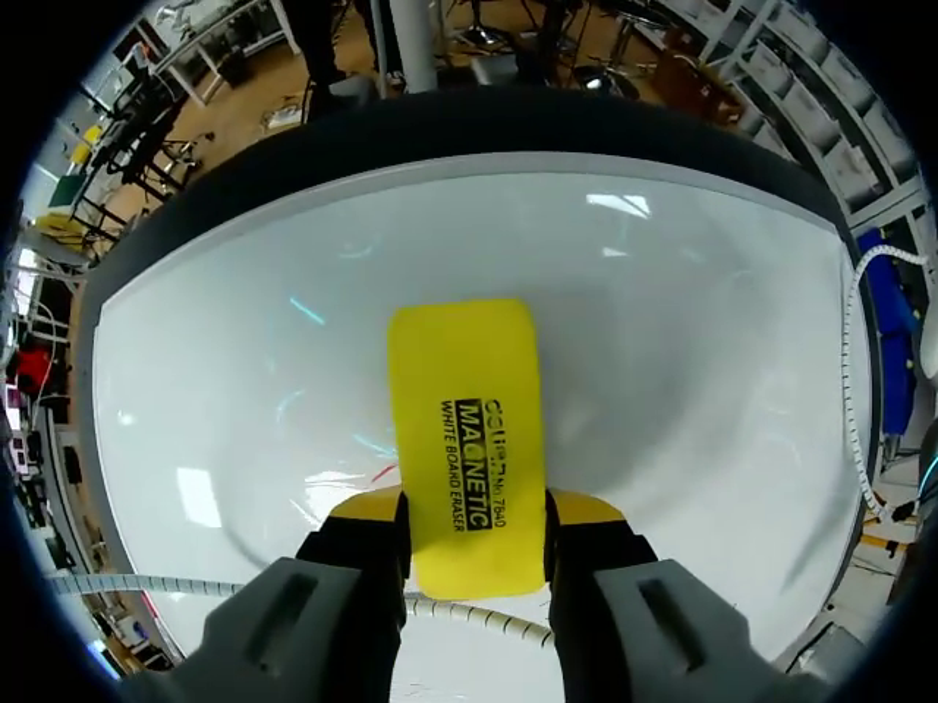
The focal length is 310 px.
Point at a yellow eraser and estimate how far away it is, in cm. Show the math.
Pixel: (460, 358)
Edge pixels: (398, 455), (542, 444)
Apparent size = sqrt((542 - 398)**2 + (455 - 444)**2) = 144 px
Actual size ~ 4.6 cm
Depth = focal length * actual size / apparent size = 310 * 4.6 / 144 = 9.9 cm
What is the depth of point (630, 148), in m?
0.138
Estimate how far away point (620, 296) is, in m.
0.128
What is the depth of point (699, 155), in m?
0.139
